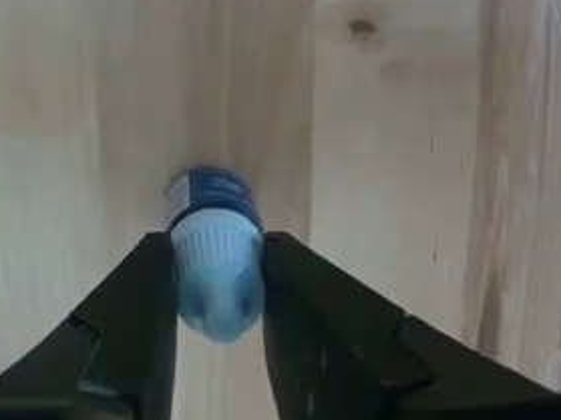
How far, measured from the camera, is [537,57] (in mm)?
134

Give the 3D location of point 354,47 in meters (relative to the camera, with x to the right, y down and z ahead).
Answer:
(0.014, -0.032, 0.129)

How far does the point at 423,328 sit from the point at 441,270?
0.235 feet

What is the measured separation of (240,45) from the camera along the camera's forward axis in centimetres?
12.7

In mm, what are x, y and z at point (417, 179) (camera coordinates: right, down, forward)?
(27, -7, 141)

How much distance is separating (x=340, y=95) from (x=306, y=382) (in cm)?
6.3

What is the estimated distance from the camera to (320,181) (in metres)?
0.14

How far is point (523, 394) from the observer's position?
0.07m

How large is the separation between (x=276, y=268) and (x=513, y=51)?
6.8 centimetres

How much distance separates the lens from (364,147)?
13.7cm

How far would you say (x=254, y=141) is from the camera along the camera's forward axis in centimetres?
13.4

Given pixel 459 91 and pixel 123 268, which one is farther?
pixel 459 91

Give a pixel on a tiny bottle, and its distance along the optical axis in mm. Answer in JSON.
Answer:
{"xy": [212, 272], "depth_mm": 104}

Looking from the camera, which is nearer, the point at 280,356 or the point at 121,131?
the point at 280,356

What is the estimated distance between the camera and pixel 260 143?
0.14 m

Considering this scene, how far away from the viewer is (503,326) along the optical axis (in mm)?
155

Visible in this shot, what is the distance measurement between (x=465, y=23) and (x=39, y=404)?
115 mm
